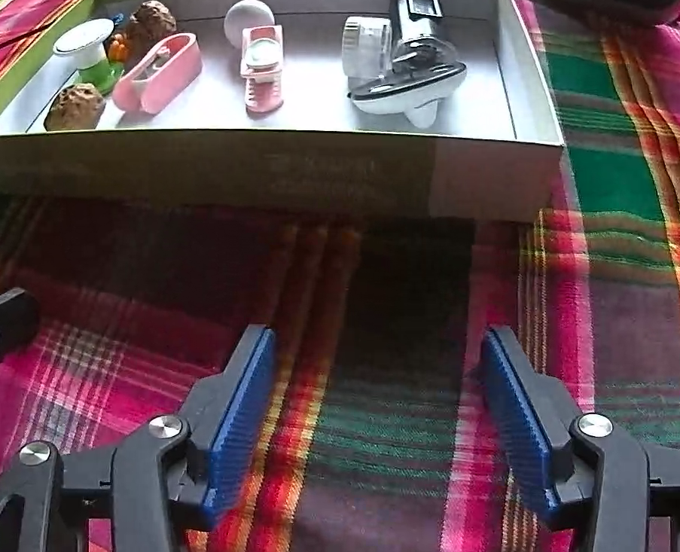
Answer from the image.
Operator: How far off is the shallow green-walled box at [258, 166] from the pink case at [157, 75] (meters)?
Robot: 0.089 meters.
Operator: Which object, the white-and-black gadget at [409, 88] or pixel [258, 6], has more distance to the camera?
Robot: Pixel [258, 6].
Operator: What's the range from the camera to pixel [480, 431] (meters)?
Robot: 0.114 meters.
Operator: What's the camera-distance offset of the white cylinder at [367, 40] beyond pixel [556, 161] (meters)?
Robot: 0.051 meters.
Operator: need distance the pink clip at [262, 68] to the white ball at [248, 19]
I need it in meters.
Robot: 0.053 meters.
